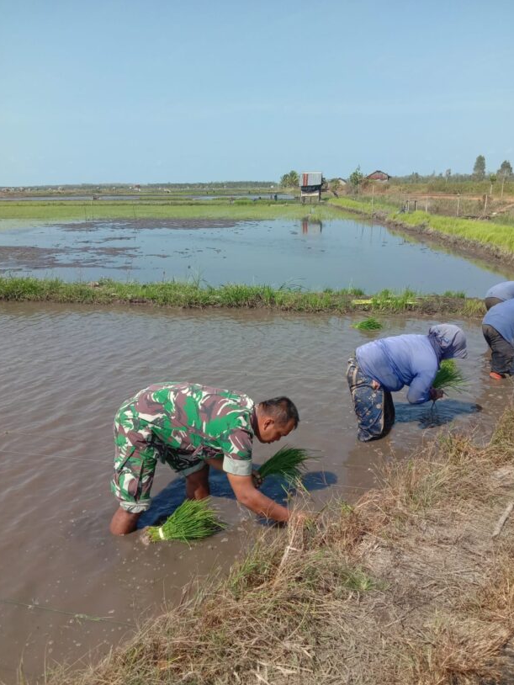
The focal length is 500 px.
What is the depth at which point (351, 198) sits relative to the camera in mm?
51185

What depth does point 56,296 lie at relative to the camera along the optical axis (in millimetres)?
10005

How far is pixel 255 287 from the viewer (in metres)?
9.85

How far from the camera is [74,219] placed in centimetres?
3297

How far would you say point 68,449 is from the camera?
4319mm

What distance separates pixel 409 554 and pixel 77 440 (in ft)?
9.94

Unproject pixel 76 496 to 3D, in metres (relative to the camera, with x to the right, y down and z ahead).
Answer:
(-1.31, 1.12, 3.65)

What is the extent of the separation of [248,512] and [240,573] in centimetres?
114

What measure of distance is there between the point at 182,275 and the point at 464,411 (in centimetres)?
979

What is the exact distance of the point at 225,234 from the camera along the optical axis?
82.3 ft

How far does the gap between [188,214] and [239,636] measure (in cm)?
3654

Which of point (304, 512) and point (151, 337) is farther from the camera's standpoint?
point (151, 337)

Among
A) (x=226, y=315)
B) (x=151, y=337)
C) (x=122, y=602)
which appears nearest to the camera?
(x=122, y=602)

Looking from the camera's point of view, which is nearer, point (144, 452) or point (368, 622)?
point (368, 622)

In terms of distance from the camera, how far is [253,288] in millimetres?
9760

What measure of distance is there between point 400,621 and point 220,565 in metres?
1.20

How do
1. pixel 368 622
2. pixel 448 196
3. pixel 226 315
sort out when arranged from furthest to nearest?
pixel 448 196, pixel 226 315, pixel 368 622

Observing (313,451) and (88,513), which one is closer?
(88,513)

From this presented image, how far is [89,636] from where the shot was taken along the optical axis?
8.14 ft

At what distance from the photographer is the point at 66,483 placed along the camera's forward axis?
382cm

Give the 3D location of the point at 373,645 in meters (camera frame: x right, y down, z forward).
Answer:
(0.47, 1.23, 2.05)

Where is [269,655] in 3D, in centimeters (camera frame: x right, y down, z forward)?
(5, 125, 202)

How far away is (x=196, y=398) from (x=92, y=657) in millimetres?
1368
